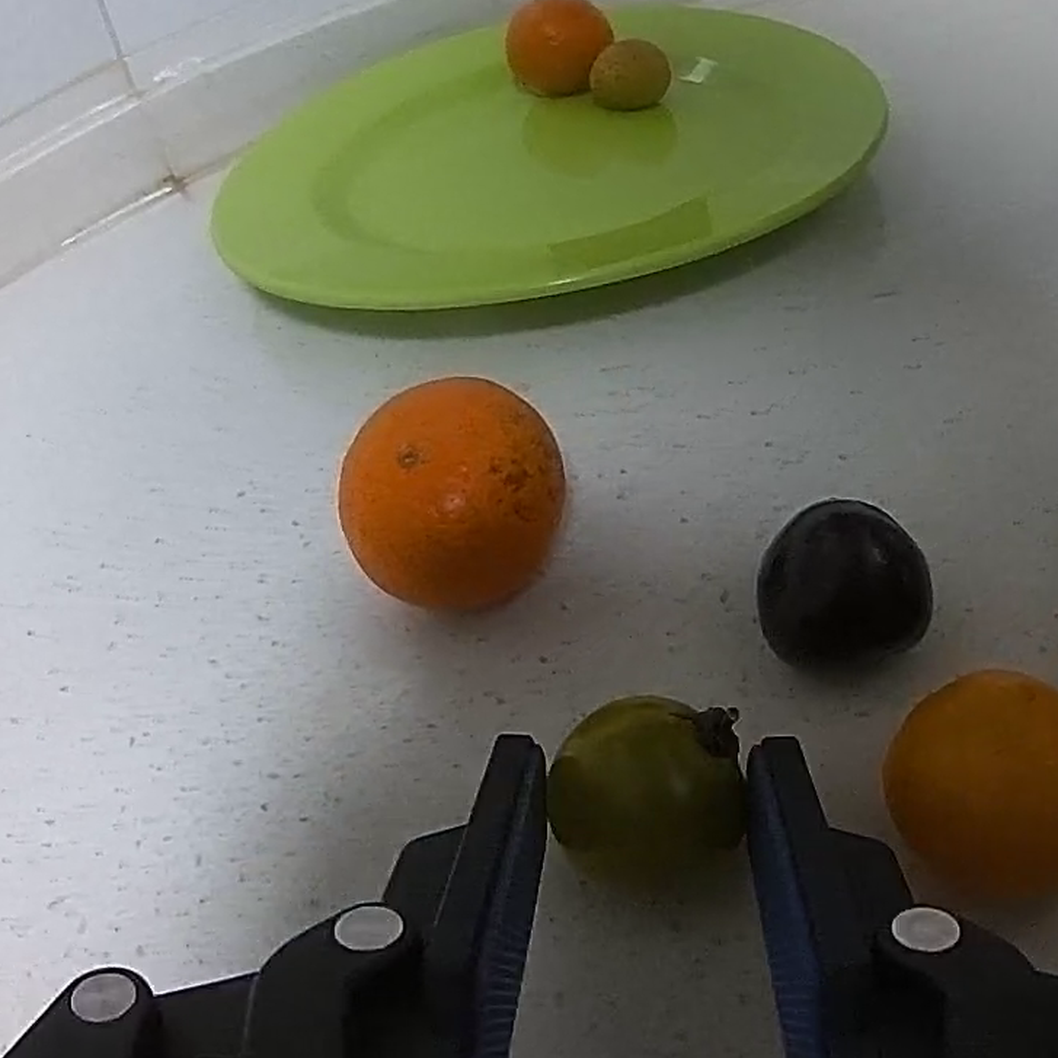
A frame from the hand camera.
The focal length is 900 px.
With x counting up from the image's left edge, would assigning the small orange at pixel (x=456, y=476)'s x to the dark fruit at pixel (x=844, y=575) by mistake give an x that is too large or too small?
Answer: too small
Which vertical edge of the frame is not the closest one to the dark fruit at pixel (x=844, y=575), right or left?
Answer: left
